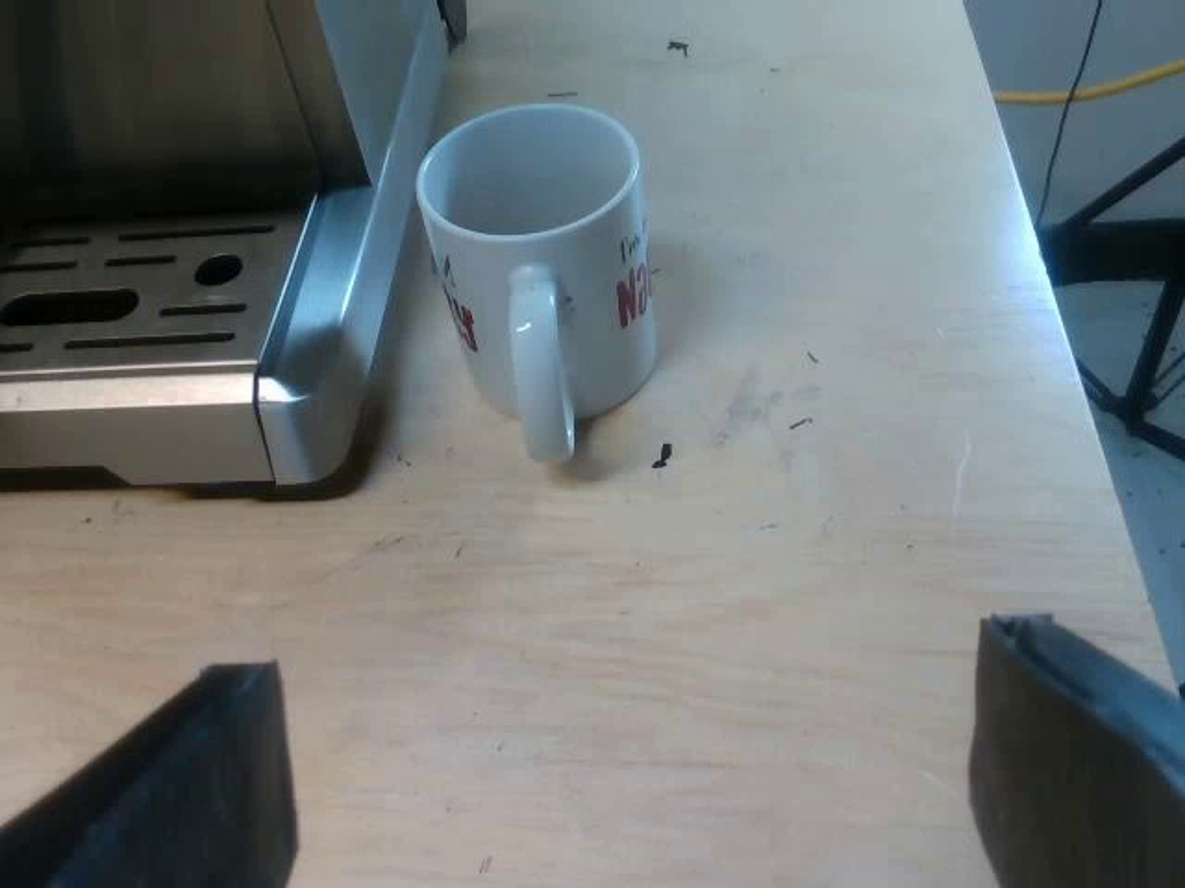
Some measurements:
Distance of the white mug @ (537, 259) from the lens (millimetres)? approx. 390 millimetres
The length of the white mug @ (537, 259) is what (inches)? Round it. approx. 5 inches
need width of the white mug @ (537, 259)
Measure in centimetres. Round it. approx. 8 centimetres
